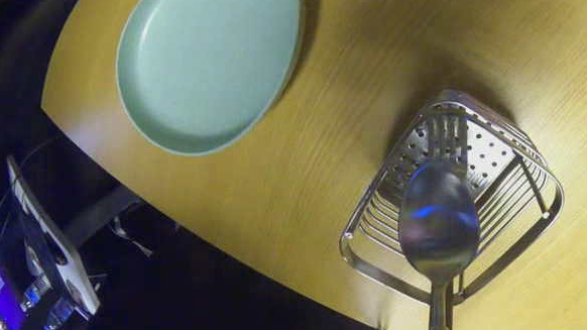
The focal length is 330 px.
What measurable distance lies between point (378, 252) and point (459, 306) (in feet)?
0.331

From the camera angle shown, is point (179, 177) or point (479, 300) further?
point (179, 177)

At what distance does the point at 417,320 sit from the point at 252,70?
309 mm

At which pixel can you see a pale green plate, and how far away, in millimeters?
(207, 49), 277 millimeters

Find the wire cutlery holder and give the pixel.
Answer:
[532,200]

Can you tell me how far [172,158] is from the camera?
34.7cm

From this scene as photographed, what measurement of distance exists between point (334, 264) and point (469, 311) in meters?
0.142

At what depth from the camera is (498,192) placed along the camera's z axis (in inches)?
7.71

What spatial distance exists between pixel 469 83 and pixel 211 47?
216 mm

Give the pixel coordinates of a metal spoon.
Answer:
(439, 222)

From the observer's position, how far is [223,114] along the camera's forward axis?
282 mm

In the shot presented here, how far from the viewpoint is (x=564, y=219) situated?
179mm

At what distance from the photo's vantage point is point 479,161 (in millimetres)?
193

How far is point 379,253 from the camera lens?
0.889 ft

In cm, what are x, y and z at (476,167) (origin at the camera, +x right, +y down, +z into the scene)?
(11.9, -0.2, 19.5)

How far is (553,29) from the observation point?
0.148m

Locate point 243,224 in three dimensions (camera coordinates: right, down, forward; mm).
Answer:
(-52, 64, 330)

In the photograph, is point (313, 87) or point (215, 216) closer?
point (313, 87)

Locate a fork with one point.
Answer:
(448,133)

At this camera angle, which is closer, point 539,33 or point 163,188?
point 539,33

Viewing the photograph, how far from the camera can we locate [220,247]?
36.6 centimetres
